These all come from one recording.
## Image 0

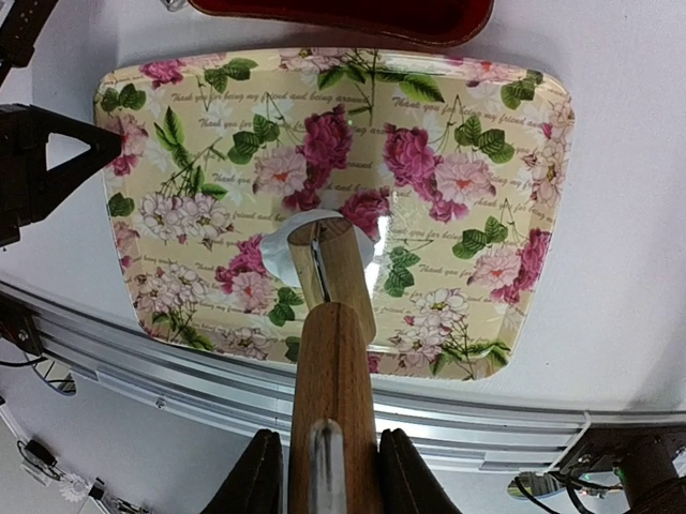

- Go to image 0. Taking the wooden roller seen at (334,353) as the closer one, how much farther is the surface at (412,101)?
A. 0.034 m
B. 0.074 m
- B.
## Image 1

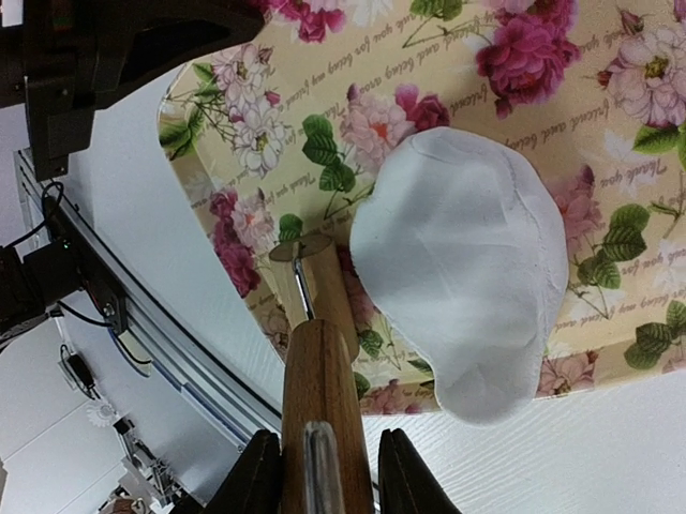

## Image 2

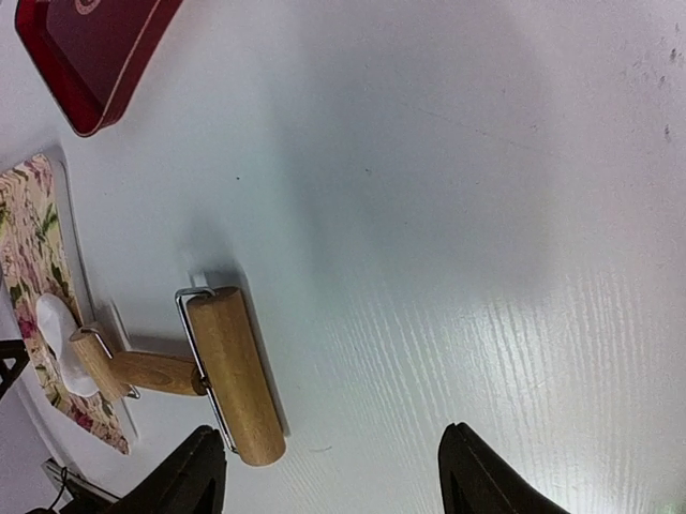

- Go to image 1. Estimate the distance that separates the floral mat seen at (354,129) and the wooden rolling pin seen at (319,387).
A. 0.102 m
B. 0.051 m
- A.
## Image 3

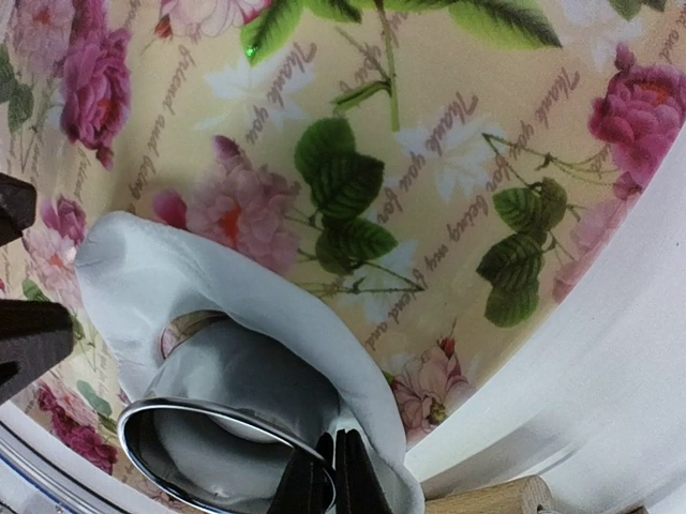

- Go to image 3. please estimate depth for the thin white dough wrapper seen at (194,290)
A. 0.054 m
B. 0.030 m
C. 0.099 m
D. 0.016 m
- C.
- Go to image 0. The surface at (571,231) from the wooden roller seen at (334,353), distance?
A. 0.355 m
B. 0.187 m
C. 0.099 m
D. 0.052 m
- B.
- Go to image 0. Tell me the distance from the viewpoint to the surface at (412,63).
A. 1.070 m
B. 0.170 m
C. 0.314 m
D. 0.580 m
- B.
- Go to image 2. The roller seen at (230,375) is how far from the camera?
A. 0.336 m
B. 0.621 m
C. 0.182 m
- C.
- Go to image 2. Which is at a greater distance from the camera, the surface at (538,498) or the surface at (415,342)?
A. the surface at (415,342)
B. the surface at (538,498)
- A.
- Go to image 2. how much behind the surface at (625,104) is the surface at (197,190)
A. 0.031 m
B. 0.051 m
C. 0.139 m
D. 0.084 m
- D.
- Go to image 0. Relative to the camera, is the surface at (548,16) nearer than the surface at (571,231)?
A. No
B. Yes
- B.
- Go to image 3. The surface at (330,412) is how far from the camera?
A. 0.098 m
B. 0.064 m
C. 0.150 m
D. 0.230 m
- A.
